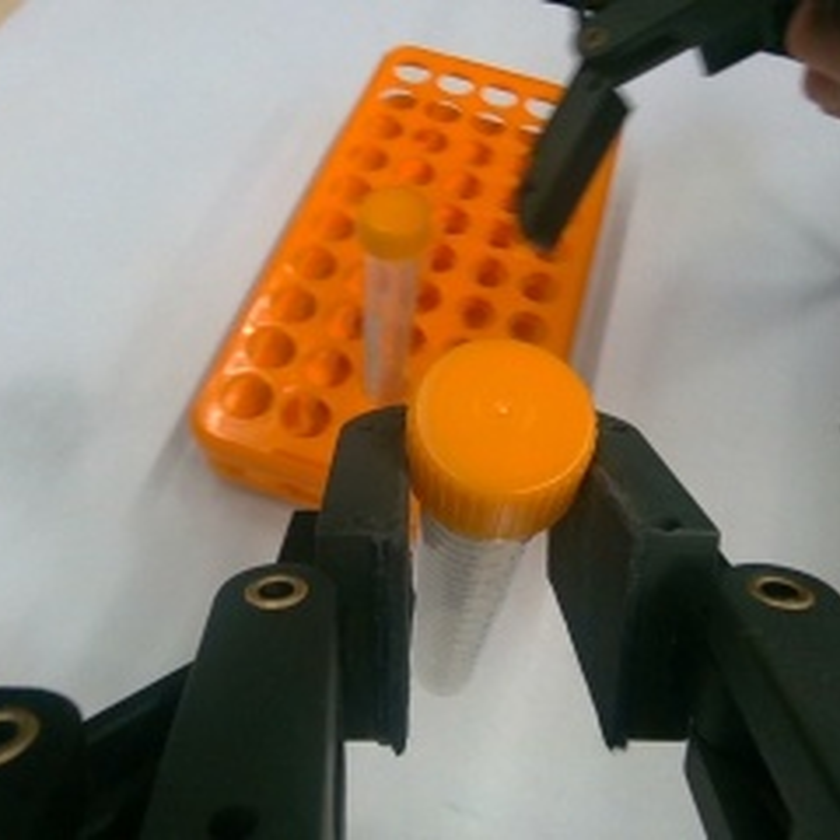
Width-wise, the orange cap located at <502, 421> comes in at 2.1 cm.
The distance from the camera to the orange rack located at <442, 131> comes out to 35.5 cm.
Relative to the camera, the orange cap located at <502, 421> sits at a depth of 8.6 cm.
